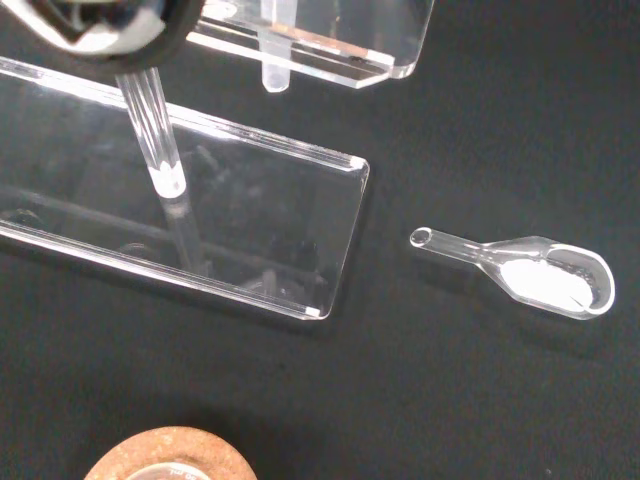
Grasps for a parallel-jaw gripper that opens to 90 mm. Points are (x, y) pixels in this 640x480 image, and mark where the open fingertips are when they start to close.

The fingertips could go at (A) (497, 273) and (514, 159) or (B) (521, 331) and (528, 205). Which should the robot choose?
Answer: B

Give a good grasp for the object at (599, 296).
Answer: [[518, 308], [545, 228]]

